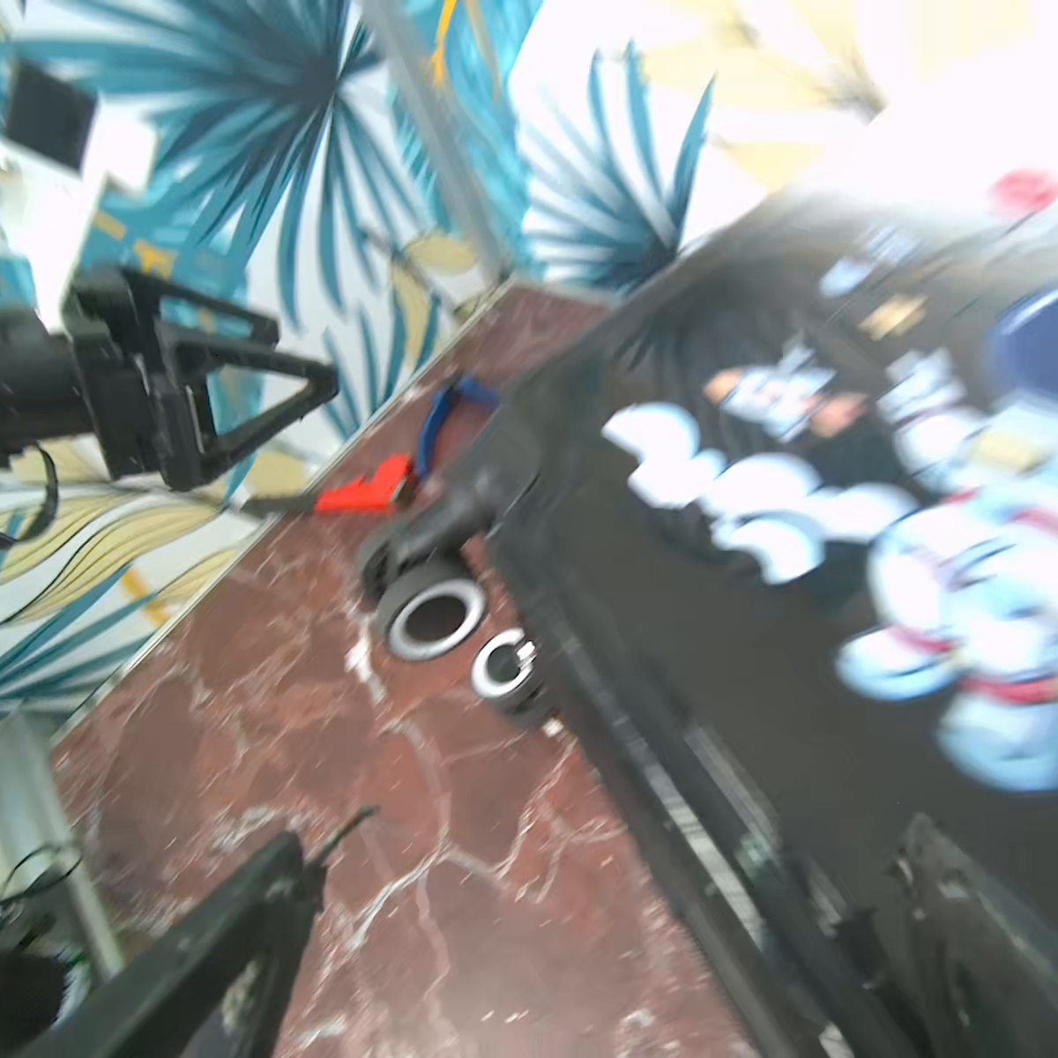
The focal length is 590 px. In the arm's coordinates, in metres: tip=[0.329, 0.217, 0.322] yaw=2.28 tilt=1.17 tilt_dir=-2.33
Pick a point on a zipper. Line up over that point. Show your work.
Zipper: at (708, 849)
Where the gripper would land: (673, 936)
Offset right in the picture ≈ 0.011 m
Offset up in the picture ≈ 0.019 m
Picture right, in the arm's axes = (cos(yaw), sin(yaw)) = (cos(2.28), sin(2.28)) = (-0.651, 0.759)
Picture up, in the arm's axes = (-sin(yaw), cos(yaw)) = (-0.759, -0.651)
Move = offset right * picture right + offset up * picture up = 0.011 * (-0.651, 0.759) + 0.019 * (-0.759, -0.651) = (-0.022, -0.004) m
New position = tip + move = (0.329, 0.217) + (-0.022, -0.004) = (0.307, 0.213) m
Distance to move = sqrt((-0.022)^2 + (-0.004)^2) = 0.022 m
Lined up before moving (within 0.02 m)? 0.022 >= 0.02, so no
